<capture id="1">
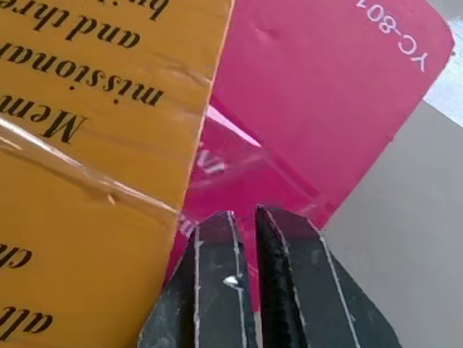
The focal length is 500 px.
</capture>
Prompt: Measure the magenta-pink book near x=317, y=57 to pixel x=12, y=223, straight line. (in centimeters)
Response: 8.3 cm

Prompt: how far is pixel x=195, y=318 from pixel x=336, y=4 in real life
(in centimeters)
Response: 9.7 cm

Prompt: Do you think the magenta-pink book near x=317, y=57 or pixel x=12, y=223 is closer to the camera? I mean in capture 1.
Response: pixel x=12, y=223

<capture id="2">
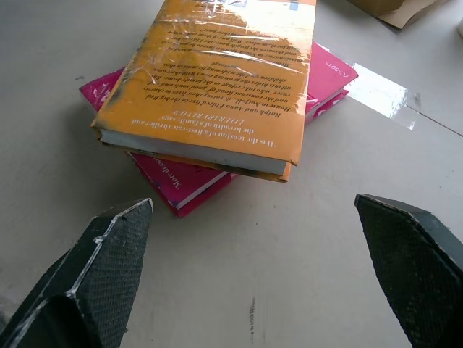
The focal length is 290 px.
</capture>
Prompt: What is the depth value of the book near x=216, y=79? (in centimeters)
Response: 17.3 cm

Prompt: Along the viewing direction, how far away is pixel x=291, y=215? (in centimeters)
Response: 20.0 cm

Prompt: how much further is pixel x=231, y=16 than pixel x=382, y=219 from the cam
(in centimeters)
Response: 12.0 cm

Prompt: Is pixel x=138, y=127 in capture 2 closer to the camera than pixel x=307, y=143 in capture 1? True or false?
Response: false

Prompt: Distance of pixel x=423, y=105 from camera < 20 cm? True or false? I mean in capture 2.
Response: false

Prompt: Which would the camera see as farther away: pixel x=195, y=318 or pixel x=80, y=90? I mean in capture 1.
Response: pixel x=80, y=90

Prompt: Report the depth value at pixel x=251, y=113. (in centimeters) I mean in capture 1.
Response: 11.9 cm

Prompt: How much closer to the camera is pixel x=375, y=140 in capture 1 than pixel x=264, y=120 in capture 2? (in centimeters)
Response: 2.8 cm

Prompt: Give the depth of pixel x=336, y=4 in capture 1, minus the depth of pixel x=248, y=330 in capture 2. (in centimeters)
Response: -3.2 cm

